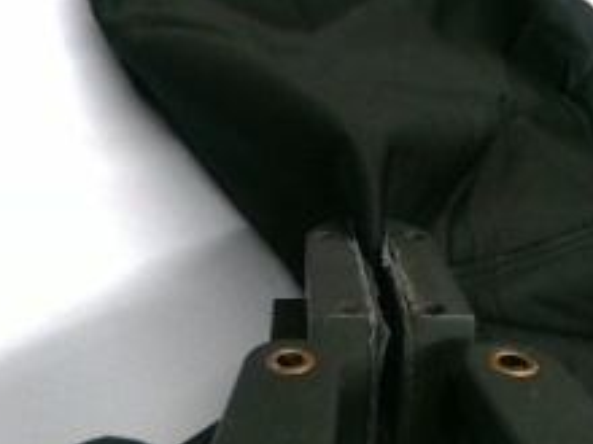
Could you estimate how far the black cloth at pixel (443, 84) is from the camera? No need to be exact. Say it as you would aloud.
eighteen centimetres

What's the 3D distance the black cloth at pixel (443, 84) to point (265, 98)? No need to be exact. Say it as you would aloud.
seven centimetres

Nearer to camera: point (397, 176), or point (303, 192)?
point (303, 192)

